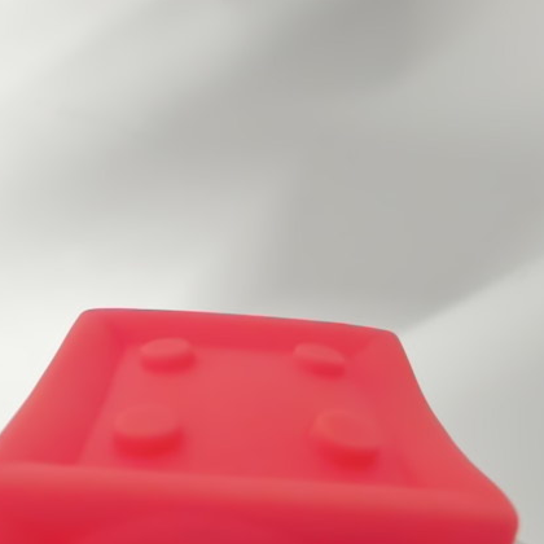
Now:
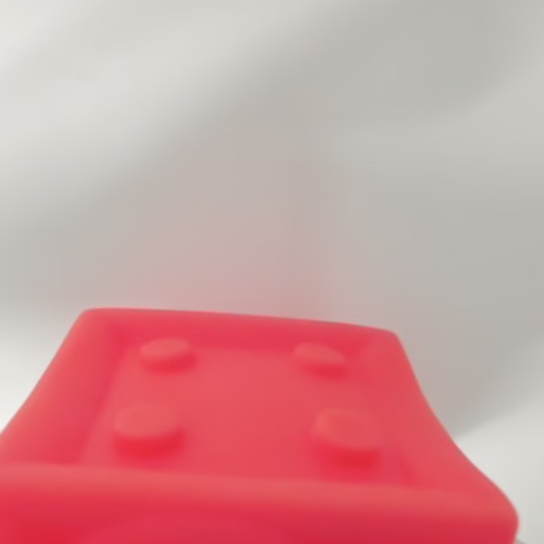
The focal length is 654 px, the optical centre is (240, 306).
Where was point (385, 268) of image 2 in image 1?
[339, 268]
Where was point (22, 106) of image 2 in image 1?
[96, 157]
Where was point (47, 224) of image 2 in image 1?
[109, 235]
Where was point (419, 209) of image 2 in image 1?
[361, 228]
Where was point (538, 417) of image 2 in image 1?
[446, 373]
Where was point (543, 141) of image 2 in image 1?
[443, 184]
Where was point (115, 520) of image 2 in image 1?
moved
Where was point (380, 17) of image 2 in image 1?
[333, 102]
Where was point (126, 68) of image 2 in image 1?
[166, 132]
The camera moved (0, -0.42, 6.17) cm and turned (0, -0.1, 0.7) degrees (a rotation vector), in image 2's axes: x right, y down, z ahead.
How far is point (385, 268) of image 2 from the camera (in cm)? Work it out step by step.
Match in image 1: (339, 268)
Lens distortion: small
Without the rotation = (339, 268) rotated by (0, 0.1, -0.7) degrees = (340, 267)
Parallax in x = 340 - 385 = -45 px
Pixels from centre = 340 - 240 = 100 px
Depth = (focal length · move right - pixels from centre · move ahead) / parallax = (654 · 0 - 100 · 6.17) / (-45) = (0 - 617) / (-45) = -617 / (-45) = 13.7 cm
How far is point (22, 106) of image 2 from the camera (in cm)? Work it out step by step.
Match in image 1: (96, 157)
Lens distortion: small
Without the rotation = (96, 157) rotated by (0, 0.1, -0.7) degrees = (95, 159)
Parallax in x = 95 - 22 = 73 px
Pixels from centre = 95 - 240 = -145 px
Depth = (focal length · move right - pixels from centre · move ahead) / parallax = (654 · 0 - (-145) · 6.17) / 73 = (0 - (-894.65)) / 73 = 894.65 / 73 = 12.3 cm
